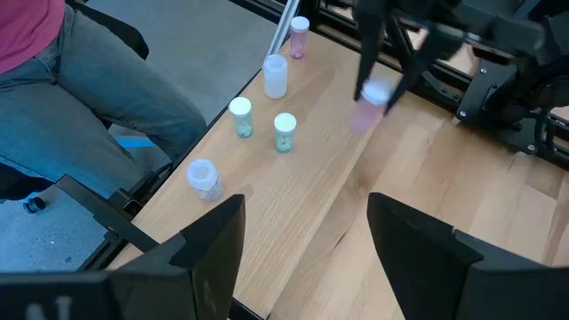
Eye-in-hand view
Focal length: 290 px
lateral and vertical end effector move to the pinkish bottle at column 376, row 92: Right 6.9cm, up 2.2cm
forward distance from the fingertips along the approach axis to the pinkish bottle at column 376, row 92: 16.4cm
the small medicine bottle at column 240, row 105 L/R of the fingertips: Left
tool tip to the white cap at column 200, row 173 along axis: 18.8cm
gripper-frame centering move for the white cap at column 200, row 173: Left 10.5cm, down 6.8cm
